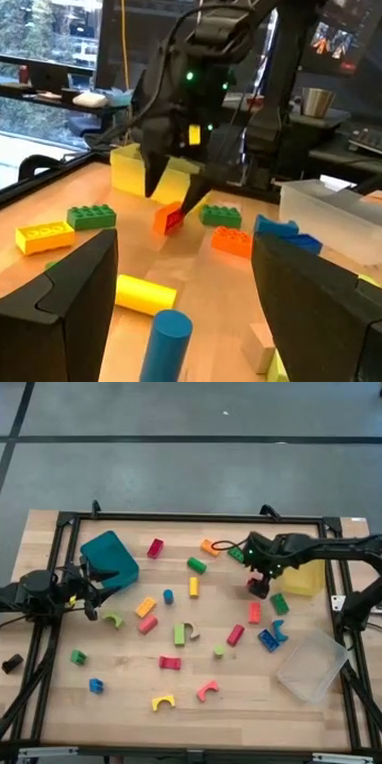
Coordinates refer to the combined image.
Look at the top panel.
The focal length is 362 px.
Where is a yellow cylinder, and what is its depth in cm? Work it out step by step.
Pixel: (143, 293)
Edges: (140, 313), (149, 280)
Apparent size = sqrt((149 - 140)^2 + (313 - 280)^2) = 34 px
True size: about 3.2 cm
Depth = focal length * true size / apparent size = 362 * 3.2 / 34 = 34.1 cm
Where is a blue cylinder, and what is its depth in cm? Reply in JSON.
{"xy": [167, 343], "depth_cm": 25.3}
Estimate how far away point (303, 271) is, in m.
0.077
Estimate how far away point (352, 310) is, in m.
0.061
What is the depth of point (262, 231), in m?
0.553
